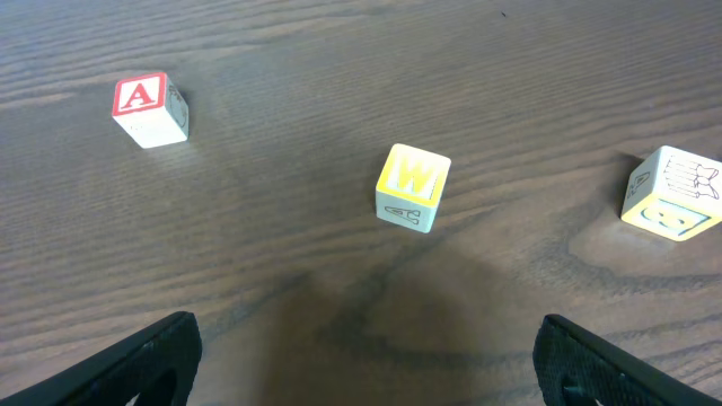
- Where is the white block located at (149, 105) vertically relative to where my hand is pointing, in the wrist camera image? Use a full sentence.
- According to the wrist camera, the white block located at (149, 105) sits relative to the claw's center line at 3.1 cm up.
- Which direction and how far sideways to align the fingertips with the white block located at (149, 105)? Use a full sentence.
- Laterally, the white block located at (149, 105) lies away from the gripper tips by 12.2 cm to the left.
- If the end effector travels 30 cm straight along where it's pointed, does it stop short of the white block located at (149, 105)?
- Nope.
